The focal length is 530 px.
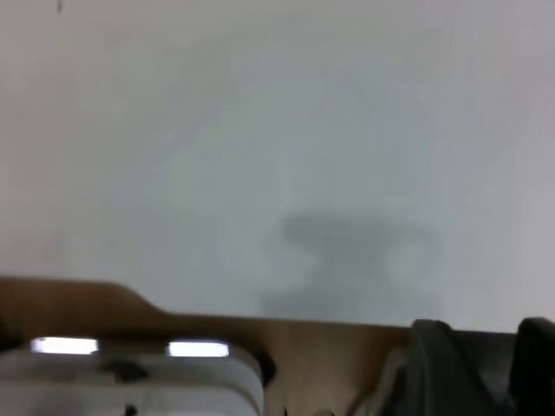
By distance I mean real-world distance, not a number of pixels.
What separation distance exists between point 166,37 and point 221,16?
0.180ft

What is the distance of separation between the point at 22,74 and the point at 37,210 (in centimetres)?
12.4

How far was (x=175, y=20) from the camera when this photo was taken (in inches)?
19.33

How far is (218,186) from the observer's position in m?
0.493

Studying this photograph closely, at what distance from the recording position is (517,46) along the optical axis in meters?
0.506

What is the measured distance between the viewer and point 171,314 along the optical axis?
19.20 inches

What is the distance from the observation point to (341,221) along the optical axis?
49.8 cm

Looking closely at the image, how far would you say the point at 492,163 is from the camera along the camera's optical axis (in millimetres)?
505

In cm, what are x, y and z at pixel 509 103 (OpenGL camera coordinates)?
(22.5, 10.4, -50.6)

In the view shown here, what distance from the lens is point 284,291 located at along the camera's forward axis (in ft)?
1.622

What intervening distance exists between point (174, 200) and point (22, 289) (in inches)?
6.21

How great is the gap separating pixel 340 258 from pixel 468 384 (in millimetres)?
406

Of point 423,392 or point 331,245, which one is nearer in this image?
point 423,392

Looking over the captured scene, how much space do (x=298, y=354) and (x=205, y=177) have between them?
18.6 centimetres

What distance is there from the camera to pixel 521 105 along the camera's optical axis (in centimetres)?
50.7

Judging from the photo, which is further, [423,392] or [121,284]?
[121,284]

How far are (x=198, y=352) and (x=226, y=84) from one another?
0.808 ft

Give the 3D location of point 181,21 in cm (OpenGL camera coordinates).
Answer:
(-8.5, 17.8, -49.1)

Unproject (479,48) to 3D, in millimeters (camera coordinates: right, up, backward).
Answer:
(195, 156, -504)

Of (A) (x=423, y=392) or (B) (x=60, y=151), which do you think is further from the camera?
(B) (x=60, y=151)

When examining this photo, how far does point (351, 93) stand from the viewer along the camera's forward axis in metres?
0.499
